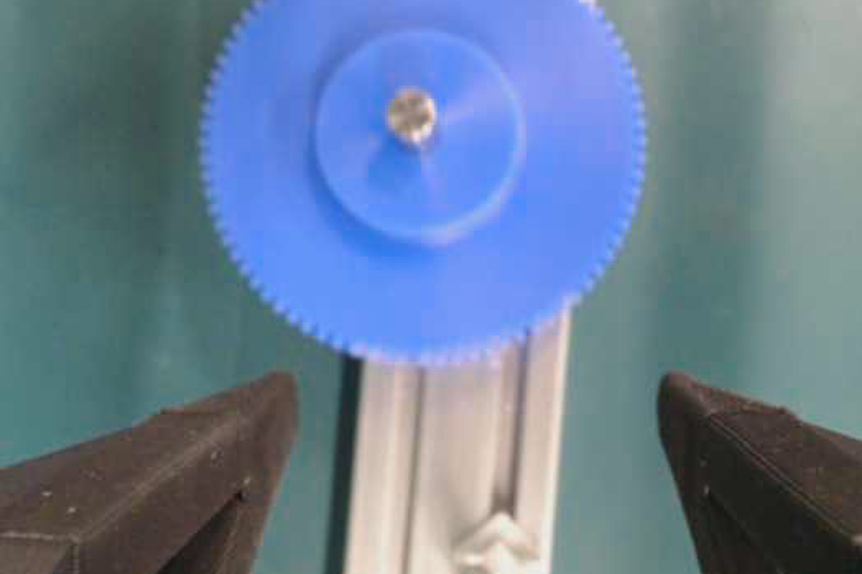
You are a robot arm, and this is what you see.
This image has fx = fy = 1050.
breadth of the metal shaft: 1.4 cm
